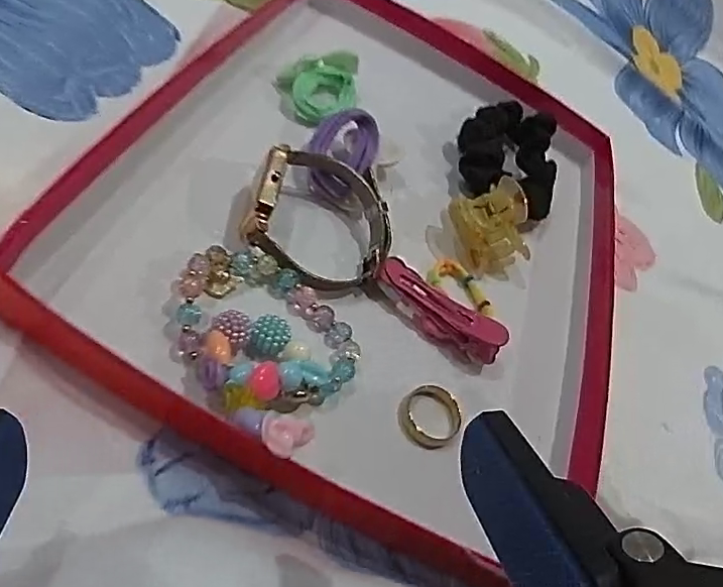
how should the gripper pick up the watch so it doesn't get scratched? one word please gently
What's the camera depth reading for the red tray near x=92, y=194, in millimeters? 205 mm
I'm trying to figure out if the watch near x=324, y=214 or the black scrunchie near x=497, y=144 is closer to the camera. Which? The watch
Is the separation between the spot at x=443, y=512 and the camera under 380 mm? Yes
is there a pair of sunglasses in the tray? no, there aren't any sunglasses
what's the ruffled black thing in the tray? it's a black fabric scrunchie.
